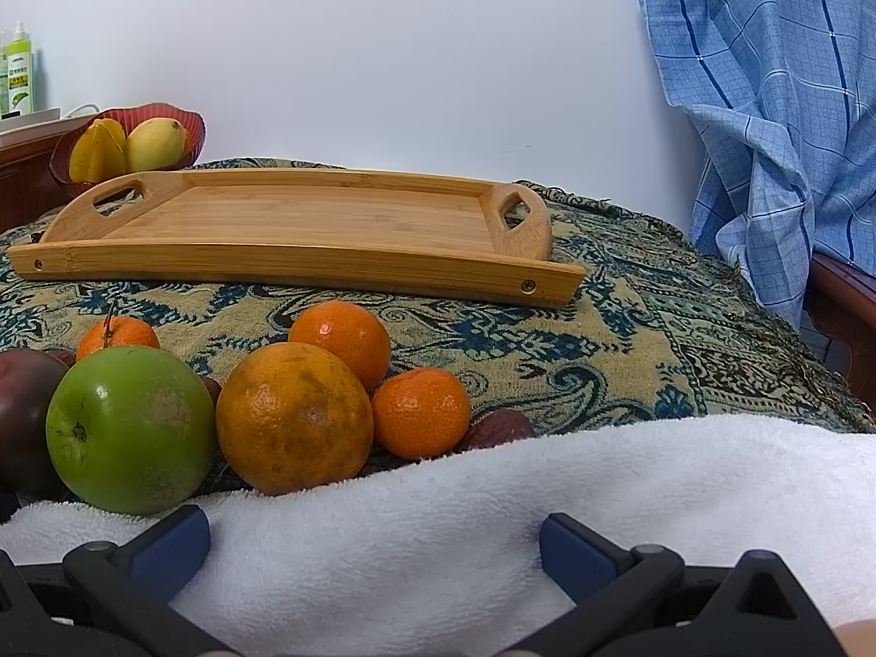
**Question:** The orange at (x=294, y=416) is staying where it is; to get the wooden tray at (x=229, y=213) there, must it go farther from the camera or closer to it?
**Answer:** closer

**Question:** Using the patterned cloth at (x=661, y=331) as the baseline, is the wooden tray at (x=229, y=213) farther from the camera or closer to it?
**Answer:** farther

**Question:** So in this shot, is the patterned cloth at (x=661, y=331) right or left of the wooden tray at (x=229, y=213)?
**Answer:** right

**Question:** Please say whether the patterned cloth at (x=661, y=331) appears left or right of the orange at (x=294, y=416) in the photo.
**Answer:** right

